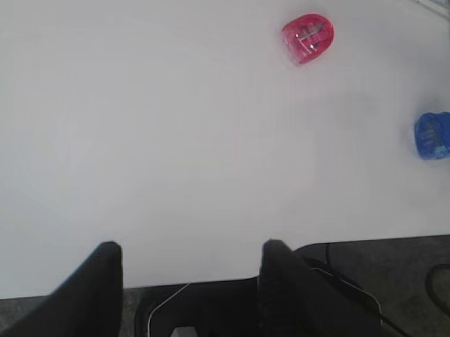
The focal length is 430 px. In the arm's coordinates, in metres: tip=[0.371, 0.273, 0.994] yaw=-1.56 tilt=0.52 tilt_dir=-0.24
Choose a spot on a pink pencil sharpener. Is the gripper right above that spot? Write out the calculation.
Pink pencil sharpener: at (309, 35)
Going straight down, the gripper lands at: (146, 235)
Error right in the picture ≈ 0.133 m
Error up in the picture ≈ 0.170 m
Picture right, in the arm's axes = (cos(yaw), sin(yaw)) = (cos(-1.56), sin(-1.56)) = (0.011, -1.000)
Picture up, in the arm's axes = (-sin(yaw), cos(yaw)) = (1.000, 0.011)
Move = error right · picture right + error up · picture up = 0.133 · (0.011, -1.000) + 0.170 · (1.000, 0.011) = (0.171, -0.131) m
Target = tip + move = (0.371, 0.273) + (0.171, -0.131) = (0.542, 0.142) m
Distance to move = √(0.171² + (-0.131)²) = 0.215 m
Lined up (within 0.02 m)? 0.215 ≥ 0.02, so no
